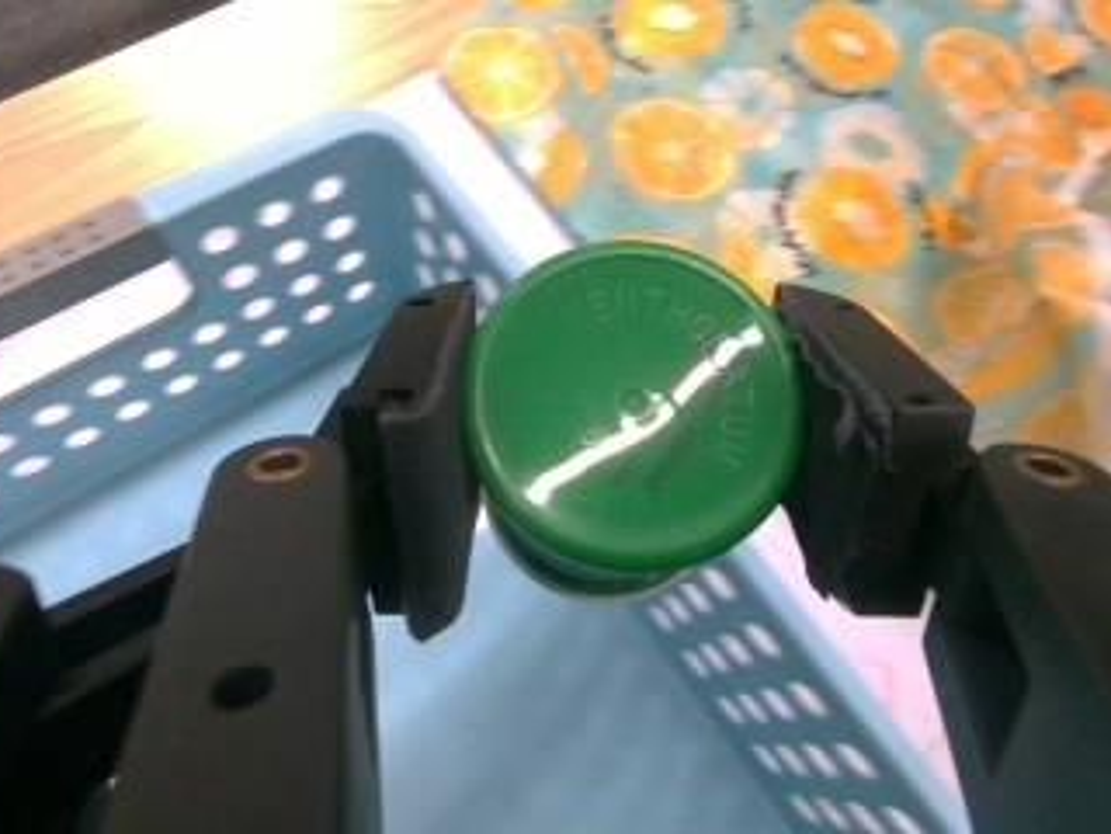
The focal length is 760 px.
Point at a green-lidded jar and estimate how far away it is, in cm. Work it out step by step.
Position in the image: (630, 373)
Endpoints: (473, 462), (794, 361)
Apparent size = sqrt((794 - 473)^2 + (462 - 361)^2) = 337 px
Real size: about 3.8 cm
Depth = focal length * real size / apparent size = 760 * 3.8 / 337 = 8.6 cm
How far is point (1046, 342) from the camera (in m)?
0.199
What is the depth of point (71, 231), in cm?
16.6
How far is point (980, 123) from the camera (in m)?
0.318
